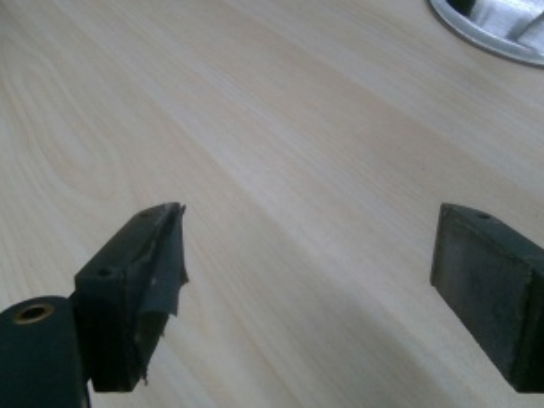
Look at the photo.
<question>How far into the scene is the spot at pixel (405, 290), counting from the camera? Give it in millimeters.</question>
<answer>About 139 millimeters.</answer>
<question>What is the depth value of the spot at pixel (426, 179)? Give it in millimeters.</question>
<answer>161 millimeters, roughly.</answer>
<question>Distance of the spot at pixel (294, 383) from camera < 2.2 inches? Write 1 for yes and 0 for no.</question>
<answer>0</answer>
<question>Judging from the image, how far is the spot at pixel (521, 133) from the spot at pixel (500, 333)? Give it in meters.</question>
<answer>roughly 0.125 meters</answer>
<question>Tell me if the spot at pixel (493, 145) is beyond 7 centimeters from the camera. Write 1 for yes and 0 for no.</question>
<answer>1</answer>
